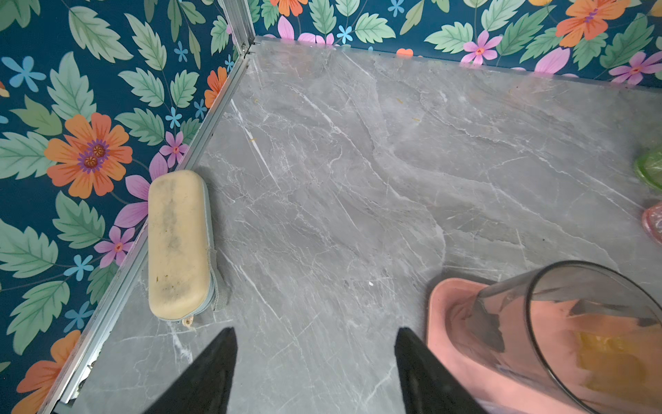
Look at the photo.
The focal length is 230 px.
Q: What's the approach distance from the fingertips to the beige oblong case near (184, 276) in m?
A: 0.142 meters
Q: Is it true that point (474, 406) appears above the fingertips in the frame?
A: No
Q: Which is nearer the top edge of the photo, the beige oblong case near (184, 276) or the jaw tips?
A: The beige oblong case near (184, 276)
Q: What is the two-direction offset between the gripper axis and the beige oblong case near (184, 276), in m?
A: Left 0.146 meters, down 0.092 meters
